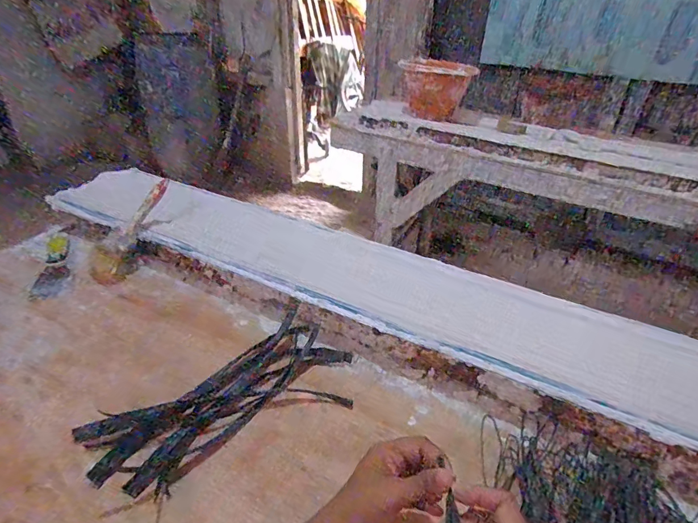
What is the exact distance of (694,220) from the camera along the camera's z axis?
44.63 inches

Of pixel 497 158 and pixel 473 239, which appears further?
pixel 473 239

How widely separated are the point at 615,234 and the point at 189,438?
1298 millimetres

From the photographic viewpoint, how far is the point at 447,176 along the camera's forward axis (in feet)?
4.692

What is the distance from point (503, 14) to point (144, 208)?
1959 mm

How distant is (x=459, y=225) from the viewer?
4.936 ft

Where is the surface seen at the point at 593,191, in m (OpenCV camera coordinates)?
(0.731, -0.210, 1.247)

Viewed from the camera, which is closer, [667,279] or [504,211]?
[667,279]

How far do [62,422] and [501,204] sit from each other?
1.314 metres

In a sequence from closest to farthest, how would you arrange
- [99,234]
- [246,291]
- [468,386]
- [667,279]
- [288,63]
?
[468,386], [246,291], [99,234], [667,279], [288,63]

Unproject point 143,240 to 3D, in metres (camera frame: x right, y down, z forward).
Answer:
(-0.345, -0.035, 0.714)

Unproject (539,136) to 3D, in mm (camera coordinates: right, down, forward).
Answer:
(631, -415, 1386)

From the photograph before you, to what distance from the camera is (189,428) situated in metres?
0.463

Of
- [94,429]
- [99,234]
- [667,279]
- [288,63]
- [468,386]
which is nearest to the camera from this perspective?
[94,429]

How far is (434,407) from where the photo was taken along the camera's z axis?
0.512 m

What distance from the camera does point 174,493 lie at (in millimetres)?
411

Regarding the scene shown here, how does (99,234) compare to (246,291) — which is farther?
(99,234)

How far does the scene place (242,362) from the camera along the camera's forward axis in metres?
0.542

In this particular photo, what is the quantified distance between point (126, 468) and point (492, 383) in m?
0.417

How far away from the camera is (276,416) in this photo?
1.619 ft

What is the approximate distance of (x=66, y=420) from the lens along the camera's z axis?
1.554 ft

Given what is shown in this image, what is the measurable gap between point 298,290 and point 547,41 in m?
1.966

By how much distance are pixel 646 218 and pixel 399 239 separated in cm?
79.2
